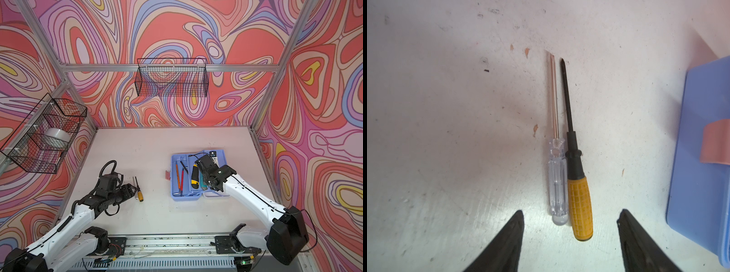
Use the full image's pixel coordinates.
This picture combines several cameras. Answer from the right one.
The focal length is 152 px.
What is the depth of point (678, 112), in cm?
25.0
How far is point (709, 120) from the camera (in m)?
0.21
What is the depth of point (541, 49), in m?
0.14
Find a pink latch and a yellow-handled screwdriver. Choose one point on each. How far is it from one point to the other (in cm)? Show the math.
Pink latch: at (717, 145), depth ≈ 17.5 cm
Yellow-handled screwdriver: at (579, 206), depth ≈ 14.0 cm
Offset in the image plane ≈ 16.9 cm
Depth offset = 17.5 - 14.0 = 3.5 cm
Straight-line distance = sqrt(offset in the image plane^2 + depth offset^2) = sqrt(16.9^2 + 3.5^2) = 17.3 cm
